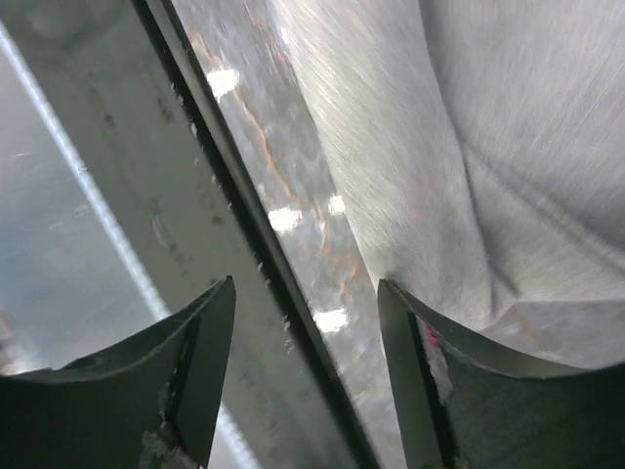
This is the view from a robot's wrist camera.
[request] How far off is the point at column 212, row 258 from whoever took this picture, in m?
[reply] About 0.256 m.
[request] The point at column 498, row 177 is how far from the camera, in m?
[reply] About 0.156 m.
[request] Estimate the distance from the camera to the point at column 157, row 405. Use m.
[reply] About 0.074 m.
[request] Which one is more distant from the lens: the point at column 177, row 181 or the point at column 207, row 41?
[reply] The point at column 177, row 181.
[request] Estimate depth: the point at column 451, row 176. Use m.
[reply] About 0.157 m.
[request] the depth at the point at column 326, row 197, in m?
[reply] About 0.198 m.
